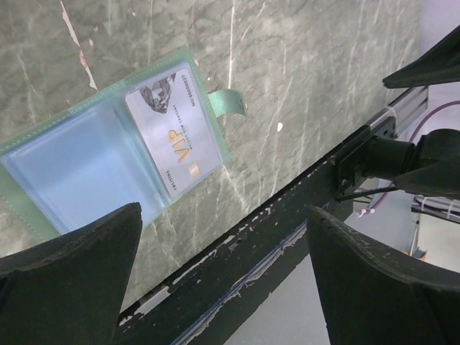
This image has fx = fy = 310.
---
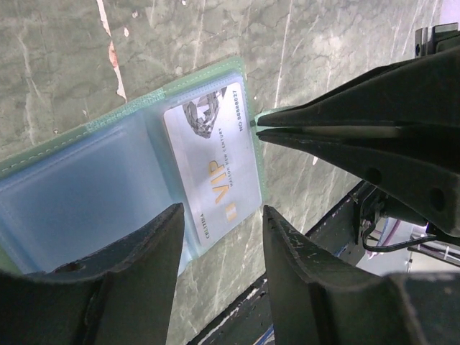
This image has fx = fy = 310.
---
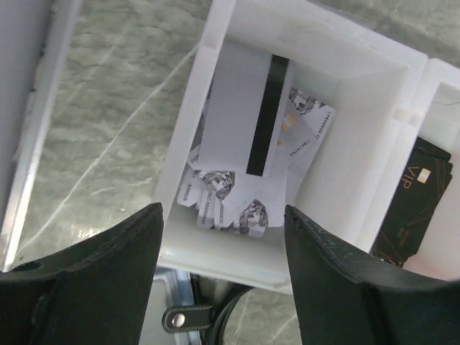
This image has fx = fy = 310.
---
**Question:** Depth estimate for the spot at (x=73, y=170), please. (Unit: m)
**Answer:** 0.231 m

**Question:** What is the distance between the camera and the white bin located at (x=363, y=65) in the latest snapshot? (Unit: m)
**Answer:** 0.189 m

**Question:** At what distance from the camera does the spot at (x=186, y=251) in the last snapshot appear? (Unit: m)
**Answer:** 0.210 m

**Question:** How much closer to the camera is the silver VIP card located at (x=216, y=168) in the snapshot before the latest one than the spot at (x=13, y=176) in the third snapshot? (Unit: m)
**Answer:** 0.053 m

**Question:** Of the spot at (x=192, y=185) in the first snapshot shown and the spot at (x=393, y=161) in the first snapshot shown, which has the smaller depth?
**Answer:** the spot at (x=192, y=185) in the first snapshot shown

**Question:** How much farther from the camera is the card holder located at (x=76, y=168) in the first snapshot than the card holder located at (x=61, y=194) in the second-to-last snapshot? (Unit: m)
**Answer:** 0.068 m

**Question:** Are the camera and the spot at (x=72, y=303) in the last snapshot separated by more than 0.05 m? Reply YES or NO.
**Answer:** YES

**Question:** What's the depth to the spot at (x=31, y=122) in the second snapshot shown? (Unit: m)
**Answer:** 0.116 m

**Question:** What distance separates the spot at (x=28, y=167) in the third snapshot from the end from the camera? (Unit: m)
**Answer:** 0.180 m

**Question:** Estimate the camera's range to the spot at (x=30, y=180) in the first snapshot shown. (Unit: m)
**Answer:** 0.182 m

